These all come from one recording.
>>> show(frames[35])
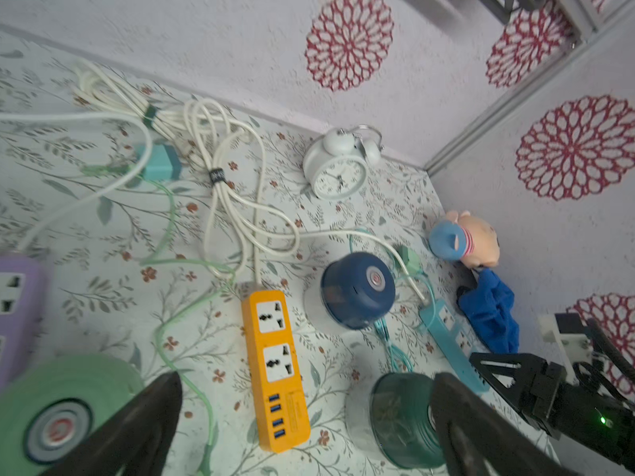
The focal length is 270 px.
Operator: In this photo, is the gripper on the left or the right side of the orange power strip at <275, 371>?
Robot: Right.
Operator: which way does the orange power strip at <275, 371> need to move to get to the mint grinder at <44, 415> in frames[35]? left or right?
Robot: Left.
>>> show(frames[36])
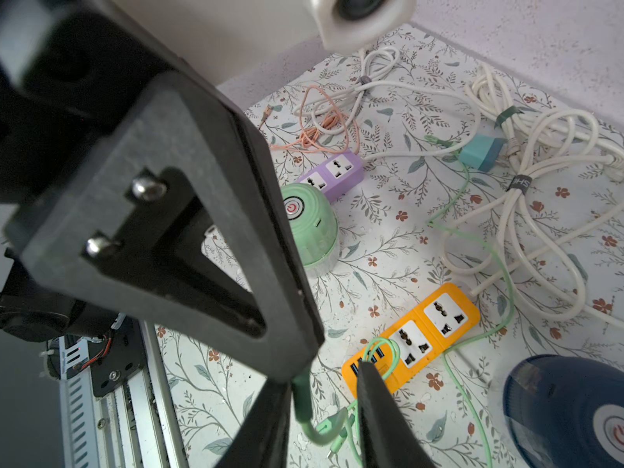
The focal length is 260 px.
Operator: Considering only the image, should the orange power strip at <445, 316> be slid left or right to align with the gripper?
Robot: Left.
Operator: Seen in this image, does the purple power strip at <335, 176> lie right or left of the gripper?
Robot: Right.
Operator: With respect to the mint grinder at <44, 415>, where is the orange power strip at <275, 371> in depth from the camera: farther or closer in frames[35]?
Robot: Farther.
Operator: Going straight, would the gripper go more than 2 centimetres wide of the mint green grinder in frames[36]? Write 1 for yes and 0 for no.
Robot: 1
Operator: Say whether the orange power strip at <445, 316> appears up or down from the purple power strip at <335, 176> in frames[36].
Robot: Down.
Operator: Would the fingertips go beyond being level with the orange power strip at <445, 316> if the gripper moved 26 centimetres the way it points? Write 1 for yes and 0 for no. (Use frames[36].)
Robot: 1
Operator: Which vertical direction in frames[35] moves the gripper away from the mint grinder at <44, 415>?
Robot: Up.
